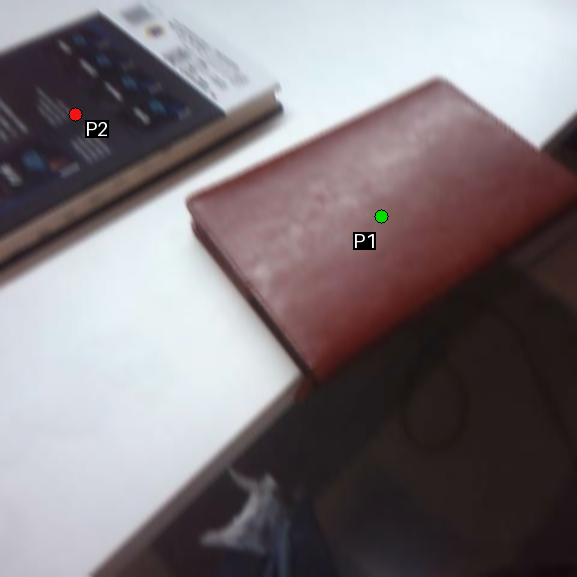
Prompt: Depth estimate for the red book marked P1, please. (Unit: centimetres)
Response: 33.4cm.

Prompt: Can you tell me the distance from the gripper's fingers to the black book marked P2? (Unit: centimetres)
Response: 36.6cm.

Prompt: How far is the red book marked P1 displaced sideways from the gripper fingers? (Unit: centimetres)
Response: 3.4cm right.

